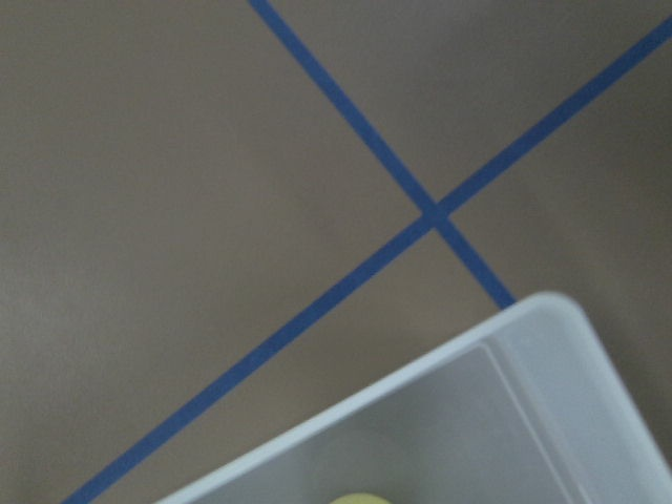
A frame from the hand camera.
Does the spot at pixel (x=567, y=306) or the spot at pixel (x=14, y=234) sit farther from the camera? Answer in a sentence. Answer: The spot at pixel (x=14, y=234) is the more distant one.
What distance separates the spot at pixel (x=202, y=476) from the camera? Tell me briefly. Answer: About 272 millimeters from the camera.
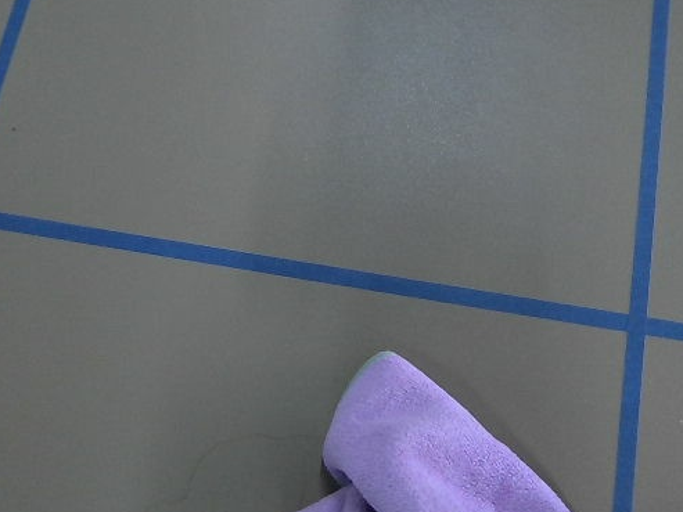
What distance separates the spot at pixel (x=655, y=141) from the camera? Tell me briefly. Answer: About 372 millimeters from the camera.
